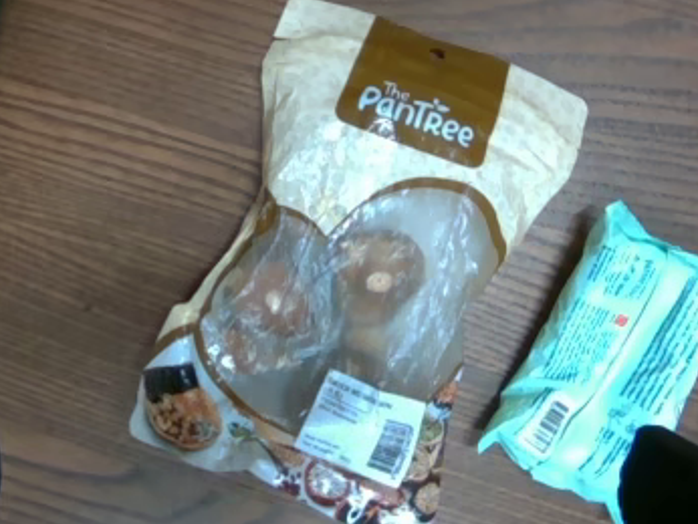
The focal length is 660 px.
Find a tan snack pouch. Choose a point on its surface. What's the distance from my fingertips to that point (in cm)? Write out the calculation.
Where the fingertips would meet: at (296, 455), depth ≈ 9.5 cm
Tan snack pouch: at (297, 383), depth ≈ 28.3 cm
Ahead = object depth − fingertip depth = 28.3 − 9.5 = 18.8 cm
Right of the fingertips ≈ -0.1 cm
Down from the fingertips ≈ 3.6 cm
Total distance = √(ahead² + right² + down²) = √(18.8² + (-0.1)² + 3.6²) = 19.1 cm
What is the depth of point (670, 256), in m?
0.28
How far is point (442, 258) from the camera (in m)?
0.28
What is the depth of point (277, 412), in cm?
28.4
